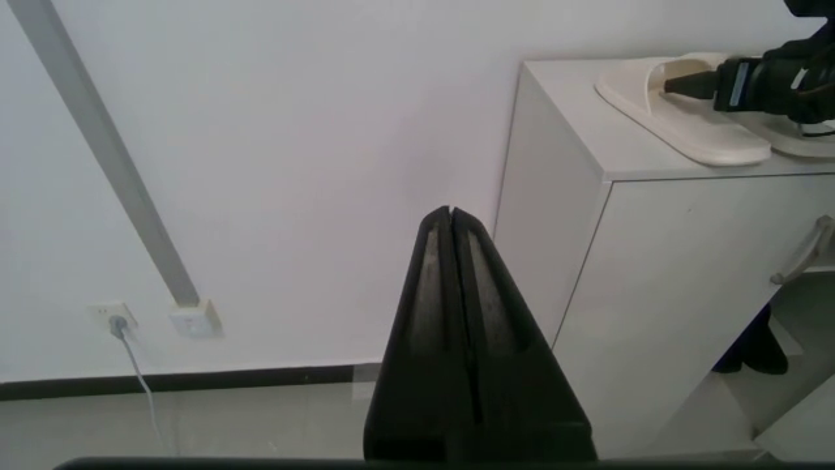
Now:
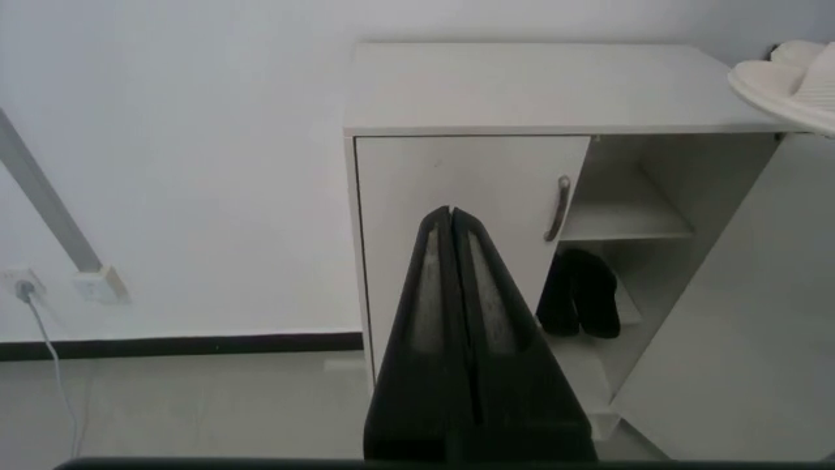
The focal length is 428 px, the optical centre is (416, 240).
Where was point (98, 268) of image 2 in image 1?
[196, 302]
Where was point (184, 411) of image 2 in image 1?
[281, 447]
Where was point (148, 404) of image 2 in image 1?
[241, 439]
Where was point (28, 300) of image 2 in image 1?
[121, 336]
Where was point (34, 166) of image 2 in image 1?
[147, 201]
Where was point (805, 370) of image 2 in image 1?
out of view
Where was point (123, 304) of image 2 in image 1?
[215, 337]
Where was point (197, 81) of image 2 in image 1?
[334, 106]
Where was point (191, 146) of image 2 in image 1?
[315, 175]
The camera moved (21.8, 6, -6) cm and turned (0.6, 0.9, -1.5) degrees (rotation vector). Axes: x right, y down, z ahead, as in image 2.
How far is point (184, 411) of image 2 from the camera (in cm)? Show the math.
Match in image 1: (281, 447)
Lens distortion: small
Without the rotation = (281, 447) rotated by (-0.6, -0.9, 1.5) degrees = (267, 450)
Disparity in x = 267 − 184 = 83 px
Pixels from centre = 267 − 416 = -149 px
Depth = (focal length × move right − pixels from centre × move ahead) / disparity = (428 × 21.8 − (-149) × (-6)) / 83 = (9330.4 − 894) / 83 = 8436.4 / 83 = 101.6 cm
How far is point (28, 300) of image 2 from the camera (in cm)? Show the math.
Match in image 1: (121, 336)
Lens distortion: small
Without the rotation = (121, 336) rotated by (-0.6, -0.9, 1.5) degrees = (108, 334)
Disparity in x = 108 − 28 = 80 px
Pixels from centre = 108 − 416 = -308 px
Depth = (focal length × move right − pixels from centre × move ahead) / disparity = (428 × 21.8 − (-308) × (-6)) / 80 = (9330.4 − 1848) / 80 = 7482.4 / 80 = 93.5 cm
